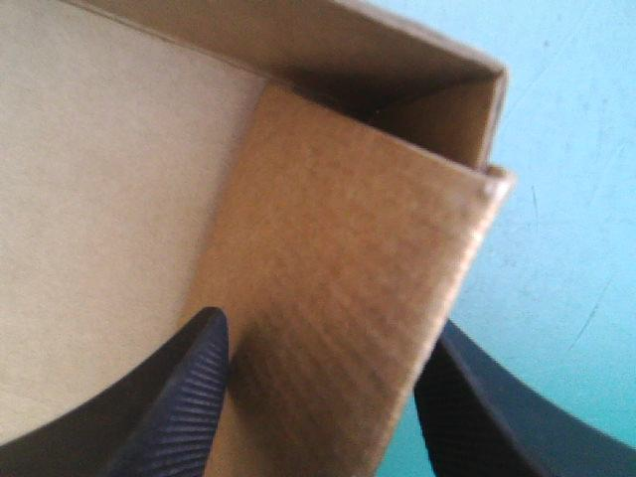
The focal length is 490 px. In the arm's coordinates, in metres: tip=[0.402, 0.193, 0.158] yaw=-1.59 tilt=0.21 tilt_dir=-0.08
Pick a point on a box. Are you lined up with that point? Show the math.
Box: at (272, 161)
Spot straight below the gripper: (322, 344)
Error right in the picture ≈ -0.015 m
Error up in the picture ≈ 0.044 m
Picture right, in the arm's axes = (cos(yaw), sin(yaw)) = (cos(-1.59), sin(-1.59)) = (-0.019, -1.000)
Picture up, in the arm's axes = (-sin(yaw), cos(yaw)) = (1.000, -0.019)
Move = error right · picture right + error up · picture up = -0.015 · (-0.019, -1.000) + 0.044 · (1.000, -0.019) = (0.044, 0.014) m
Target = tip + move = (0.402, 0.193) + (0.044, 0.014) = (0.446, 0.207) m
Distance to move = √(0.044² + 0.014²) = 0.046 m
Lined up (within 0.02 m)? 0.046 ≥ 0.02, so no
